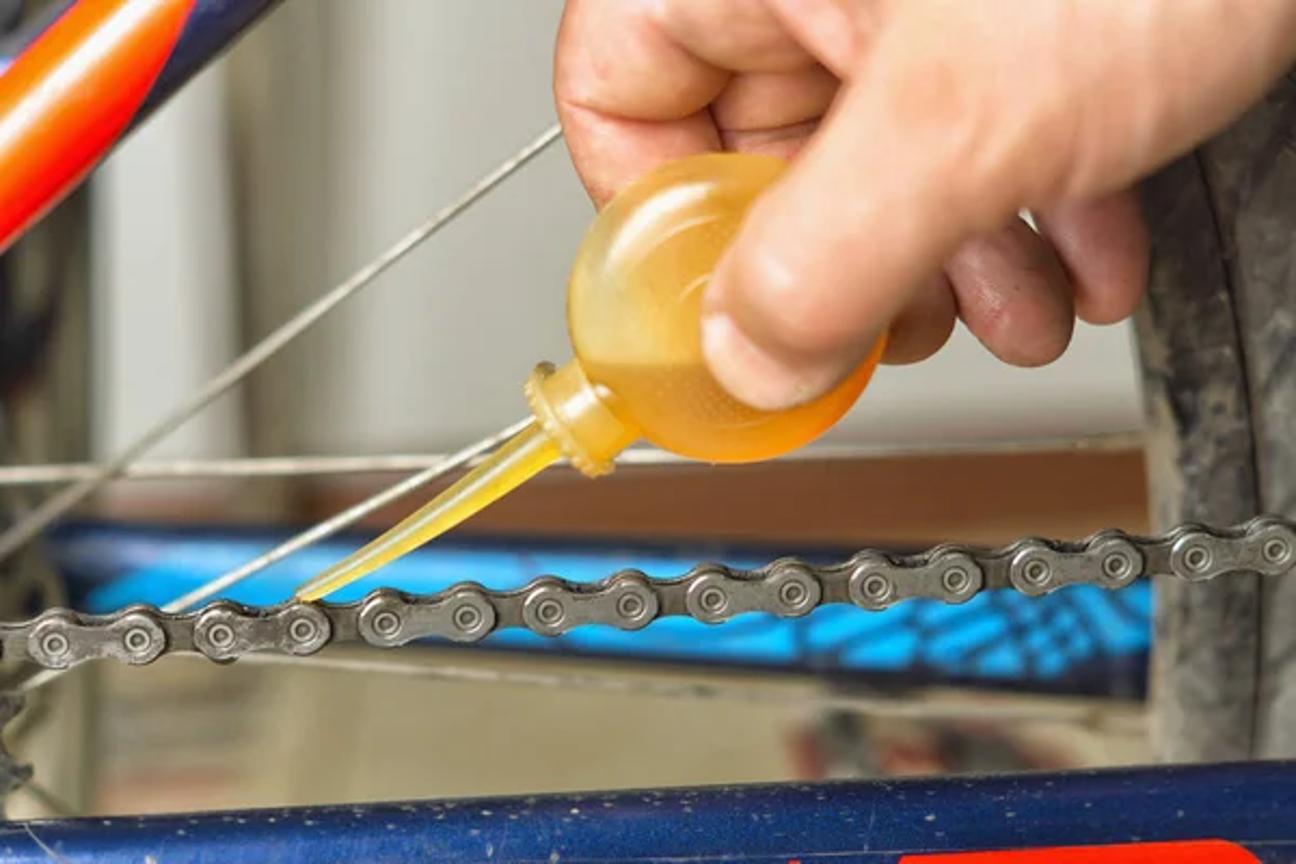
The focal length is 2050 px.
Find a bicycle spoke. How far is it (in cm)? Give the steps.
Pixel: (344, 519)
Edge pixels: (167, 610), (530, 420)
Size in the image = √((530 − 167)² + (610 − 420)²) = 410 px
Physical size ≈ 7.5 cm
Distance = focal length × physical size ÷ size in the image = 2050 × 7.5 ÷ 410 = 37.5 cm
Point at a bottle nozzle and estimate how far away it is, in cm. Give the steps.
Pixel: (500, 471)
Edge pixels: (301, 597), (603, 402)
Size in the image = √((603 − 301)² + (597 − 402)²) = 359 px
Physical size ≈ 5.2 cm
Distance = focal length × physical size ÷ size in the image = 2050 × 5.2 ÷ 359 = 29.7 cm
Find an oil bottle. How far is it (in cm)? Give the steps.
Pixel: (633, 357)
Edge pixels: (314, 599), (785, 163)
Size in the image = √((785 − 314)² + (599 − 163)²) = 642 px
Physical size ≈ 9.1 cm
Distance = focal length × physical size ÷ size in the image = 2050 × 9.1 ÷ 642 = 29.1 cm
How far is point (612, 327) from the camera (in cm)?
28.8
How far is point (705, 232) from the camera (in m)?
0.29
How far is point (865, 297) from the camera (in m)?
0.26
